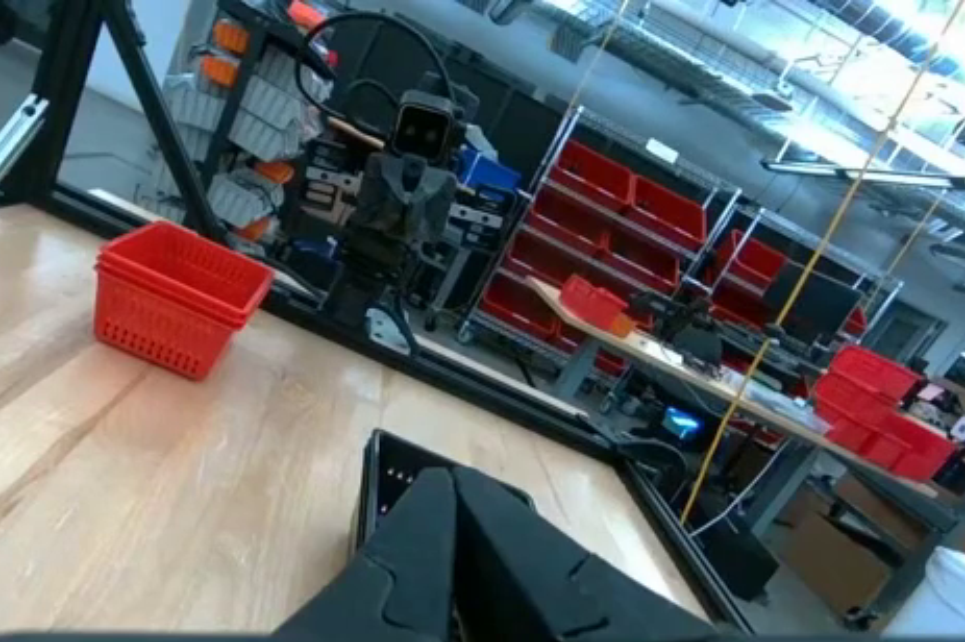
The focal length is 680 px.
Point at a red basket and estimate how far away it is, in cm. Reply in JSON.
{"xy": [182, 290], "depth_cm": 47.1}
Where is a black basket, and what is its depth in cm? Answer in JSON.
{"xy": [394, 457], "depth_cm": 41.6}
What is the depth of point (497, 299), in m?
4.314
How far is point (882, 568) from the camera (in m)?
3.016
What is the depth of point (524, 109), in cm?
428.9
